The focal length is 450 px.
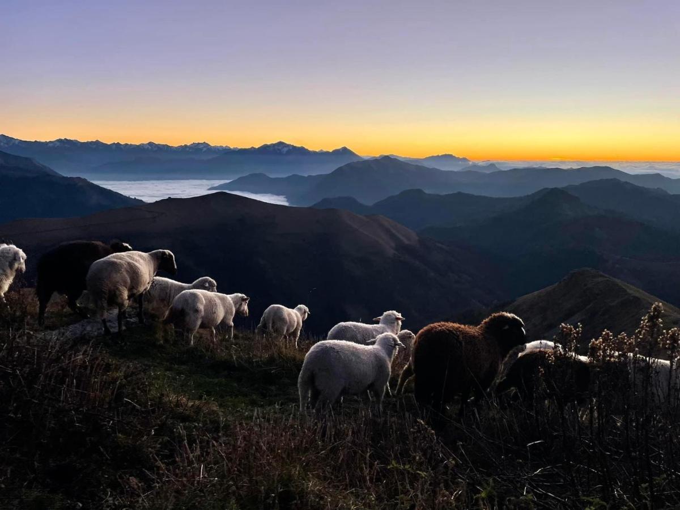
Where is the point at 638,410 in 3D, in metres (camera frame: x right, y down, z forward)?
(2.58, 1.34, 3.91)

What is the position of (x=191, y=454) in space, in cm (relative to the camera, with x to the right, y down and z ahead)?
(-135, 180, 409)

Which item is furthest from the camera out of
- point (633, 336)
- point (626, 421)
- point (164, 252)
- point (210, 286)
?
point (210, 286)

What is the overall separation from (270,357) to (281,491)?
245 inches

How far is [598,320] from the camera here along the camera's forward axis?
156 feet

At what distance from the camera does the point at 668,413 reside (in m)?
3.82

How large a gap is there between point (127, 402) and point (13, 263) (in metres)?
8.44

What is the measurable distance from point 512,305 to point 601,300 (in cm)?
2207

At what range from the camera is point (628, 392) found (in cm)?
403

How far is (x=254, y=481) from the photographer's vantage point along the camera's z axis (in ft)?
12.2

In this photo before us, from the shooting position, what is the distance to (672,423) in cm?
395

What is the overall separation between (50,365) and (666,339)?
560 cm

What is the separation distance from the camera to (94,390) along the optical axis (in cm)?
484

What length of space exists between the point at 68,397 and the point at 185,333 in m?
6.65

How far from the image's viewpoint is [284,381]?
29.5ft

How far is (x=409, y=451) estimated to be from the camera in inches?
195

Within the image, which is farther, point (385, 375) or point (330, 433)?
point (385, 375)

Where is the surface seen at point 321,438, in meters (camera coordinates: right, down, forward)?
(-0.21, 2.06, 5.06)

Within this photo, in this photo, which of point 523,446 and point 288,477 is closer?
point 288,477

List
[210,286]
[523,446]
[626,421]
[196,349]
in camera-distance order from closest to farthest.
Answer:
[626,421]
[523,446]
[196,349]
[210,286]

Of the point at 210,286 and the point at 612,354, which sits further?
the point at 210,286

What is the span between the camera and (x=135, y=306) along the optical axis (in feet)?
41.3

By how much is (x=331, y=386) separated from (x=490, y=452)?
322cm
